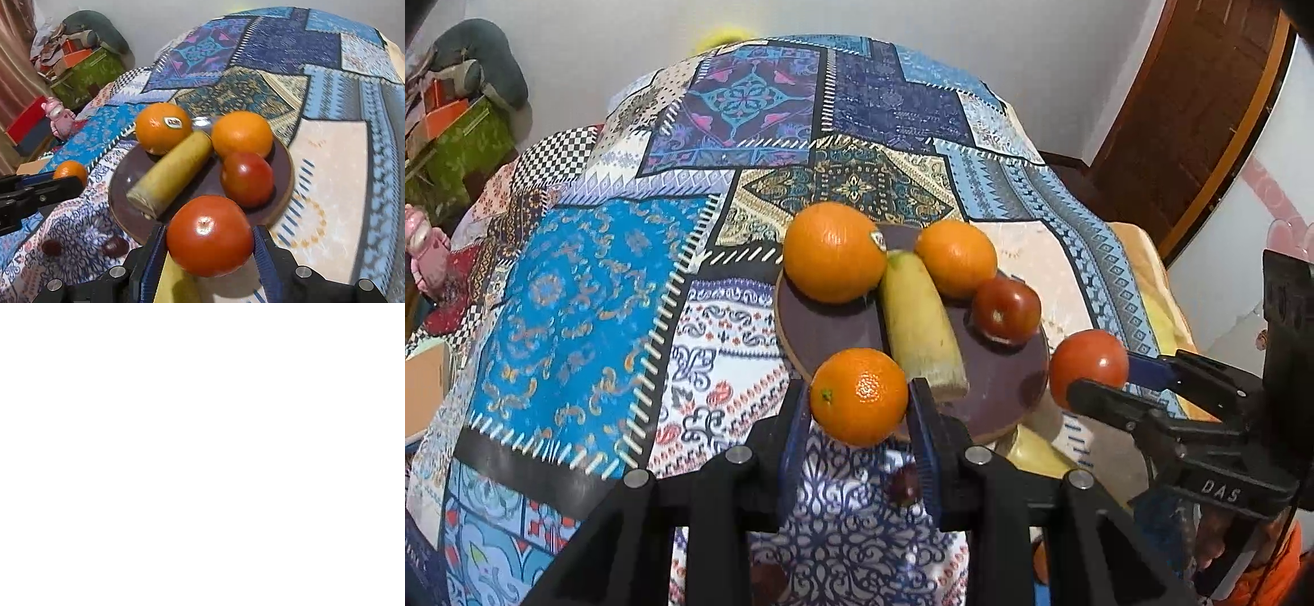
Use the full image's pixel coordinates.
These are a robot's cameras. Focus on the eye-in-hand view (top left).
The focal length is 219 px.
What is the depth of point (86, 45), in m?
1.179
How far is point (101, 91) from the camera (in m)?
1.001
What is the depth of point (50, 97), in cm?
79.3
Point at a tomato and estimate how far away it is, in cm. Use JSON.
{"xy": [210, 235], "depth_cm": 9.7}
